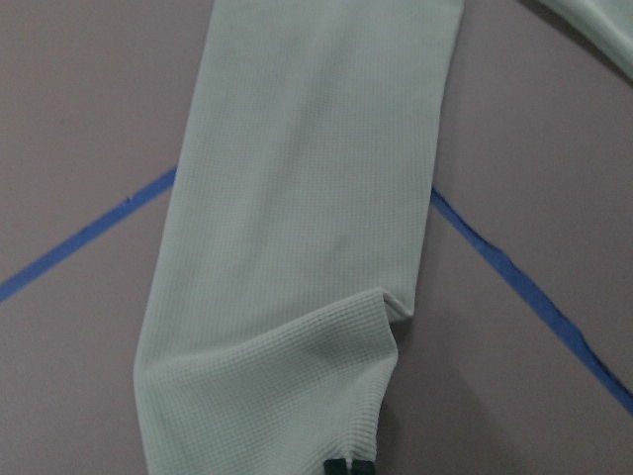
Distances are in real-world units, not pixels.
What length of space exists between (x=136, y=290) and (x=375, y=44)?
0.634ft

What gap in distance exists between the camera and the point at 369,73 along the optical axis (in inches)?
10.44

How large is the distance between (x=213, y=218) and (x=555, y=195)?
175mm

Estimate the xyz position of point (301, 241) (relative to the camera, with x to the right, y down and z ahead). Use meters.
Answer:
(-0.008, 0.001, 0.229)

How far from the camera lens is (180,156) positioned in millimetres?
261

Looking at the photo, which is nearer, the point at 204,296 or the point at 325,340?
the point at 325,340

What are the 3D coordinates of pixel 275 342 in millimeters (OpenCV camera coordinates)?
(-18, 45, 203)

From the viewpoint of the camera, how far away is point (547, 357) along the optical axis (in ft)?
0.67

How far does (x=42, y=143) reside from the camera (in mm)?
276

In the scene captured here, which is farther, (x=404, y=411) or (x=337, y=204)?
(x=337, y=204)

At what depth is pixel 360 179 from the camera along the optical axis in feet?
0.79

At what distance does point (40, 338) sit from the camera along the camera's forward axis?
23.2cm

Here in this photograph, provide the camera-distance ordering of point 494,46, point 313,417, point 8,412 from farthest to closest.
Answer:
1. point 494,46
2. point 8,412
3. point 313,417

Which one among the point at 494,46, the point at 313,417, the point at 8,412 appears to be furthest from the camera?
the point at 494,46

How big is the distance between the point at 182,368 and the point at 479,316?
13.9 cm

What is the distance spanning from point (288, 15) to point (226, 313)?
18.7cm

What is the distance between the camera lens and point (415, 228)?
0.752 feet

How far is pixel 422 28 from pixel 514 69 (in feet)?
0.19

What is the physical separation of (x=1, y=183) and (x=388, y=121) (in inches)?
8.94

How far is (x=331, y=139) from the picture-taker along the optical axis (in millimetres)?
252

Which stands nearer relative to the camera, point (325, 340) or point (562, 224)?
point (325, 340)

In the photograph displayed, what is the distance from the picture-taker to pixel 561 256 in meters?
0.22

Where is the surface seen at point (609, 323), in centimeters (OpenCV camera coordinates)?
(13.3, 3.8, 20.8)
